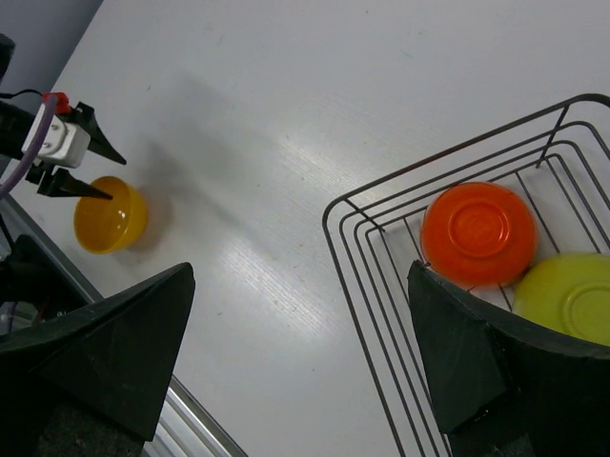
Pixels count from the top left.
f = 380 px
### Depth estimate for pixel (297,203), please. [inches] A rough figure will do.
19 in

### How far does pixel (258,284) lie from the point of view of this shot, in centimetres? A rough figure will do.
48 cm

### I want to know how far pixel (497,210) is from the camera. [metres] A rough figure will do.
0.33 m

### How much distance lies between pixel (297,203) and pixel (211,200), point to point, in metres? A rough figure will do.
0.13 m

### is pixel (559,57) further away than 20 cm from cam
yes

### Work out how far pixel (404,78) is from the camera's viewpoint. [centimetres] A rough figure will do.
46 cm

